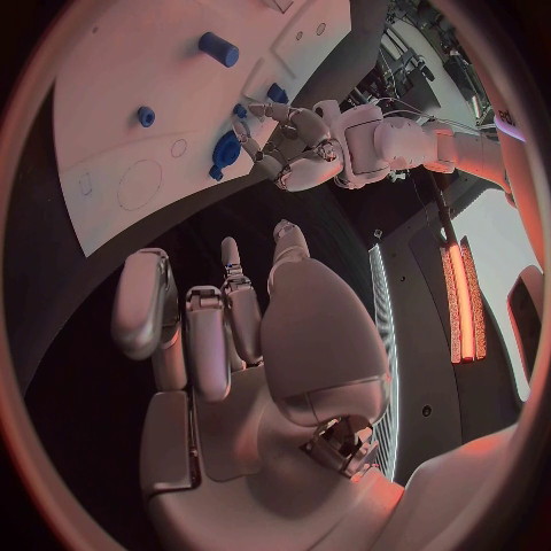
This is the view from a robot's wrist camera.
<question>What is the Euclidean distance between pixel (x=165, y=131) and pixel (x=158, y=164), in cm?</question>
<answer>4.5 centimetres.</answer>
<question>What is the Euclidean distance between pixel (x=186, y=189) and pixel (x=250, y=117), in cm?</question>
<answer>15.2 centimetres.</answer>
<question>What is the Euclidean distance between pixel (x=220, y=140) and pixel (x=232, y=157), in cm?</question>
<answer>3.7 centimetres.</answer>
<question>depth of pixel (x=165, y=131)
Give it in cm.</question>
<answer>11.5 centimetres.</answer>
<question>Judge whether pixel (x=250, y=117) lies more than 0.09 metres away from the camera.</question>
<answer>Yes.</answer>
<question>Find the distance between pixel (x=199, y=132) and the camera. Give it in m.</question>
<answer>0.164 metres.</answer>
